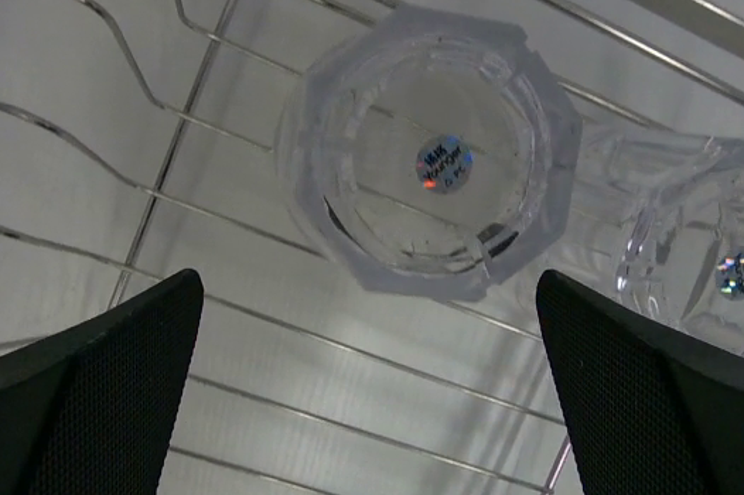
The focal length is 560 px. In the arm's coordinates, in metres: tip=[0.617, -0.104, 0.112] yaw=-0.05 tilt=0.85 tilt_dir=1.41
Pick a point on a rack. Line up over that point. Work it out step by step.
Rack: pixel (494, 485)
Spot straight below the gripper: (342, 256)
Offset right in the picture ≈ 0.069 m
Offset up in the picture ≈ -0.107 m
Picture right, in the arm's axes = (cos(yaw), sin(yaw)) = (cos(-0.05), sin(-0.05)) = (0.999, -0.050)
Picture up, in the arm's axes = (-sin(yaw), cos(yaw)) = (0.050, 0.999)
Move = offset right · picture right + offset up · picture up = 0.069 · (0.999, -0.050) + (-0.107) · (0.050, 0.999) = (0.064, -0.110) m
Target = tip + move = (0.617, -0.104) + (0.064, -0.110) = (0.681, -0.214) m
Length of the move = √(0.064² + (-0.110)²) = 0.127 m
Already lined up (within 0.02 m)? 0.127 ≥ 0.02, so no
